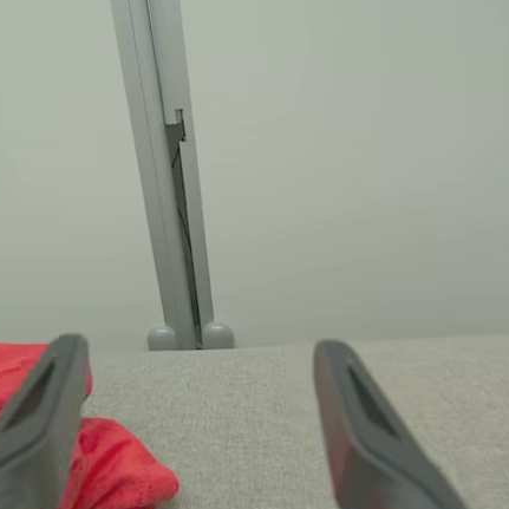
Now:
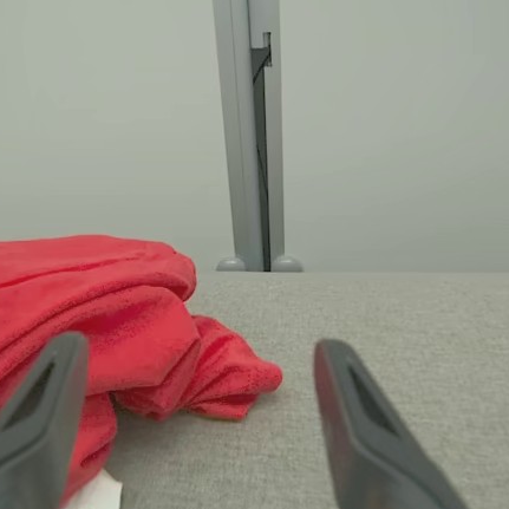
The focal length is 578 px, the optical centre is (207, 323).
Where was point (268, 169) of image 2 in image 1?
[191, 239]
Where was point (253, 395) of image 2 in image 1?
[149, 506]
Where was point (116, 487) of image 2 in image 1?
out of view
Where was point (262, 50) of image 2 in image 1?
[176, 126]
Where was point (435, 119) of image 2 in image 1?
[347, 187]
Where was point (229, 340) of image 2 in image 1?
[125, 446]
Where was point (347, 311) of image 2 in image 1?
[257, 395]
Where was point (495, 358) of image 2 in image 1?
hidden
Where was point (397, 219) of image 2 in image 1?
[320, 282]
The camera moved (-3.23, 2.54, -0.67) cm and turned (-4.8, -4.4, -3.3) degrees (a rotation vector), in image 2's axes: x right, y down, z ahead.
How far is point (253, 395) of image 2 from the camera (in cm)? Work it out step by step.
In image 1: (149, 506)
Lens distortion: small
With the camera's turn undone = (149, 506) rotated by (4.8, 4.4, 3.3) degrees = (186, 451)
Parallax in x = 186 - 253 = -67 px
Pixels from centre = 186 - 207 = -21 px
Depth = (focal length × move right - pixels from centre × move ahead) / parallax = (578 × (-3.23) - (-21) × (-0.67)) / (-67) = (-1866.94 - 14.07) / (-67) = -1881.01 / (-67) = 28.1 cm
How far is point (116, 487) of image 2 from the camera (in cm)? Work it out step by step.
In image 1: out of view, so can't triangulate
Depth ≈ 23.1 cm
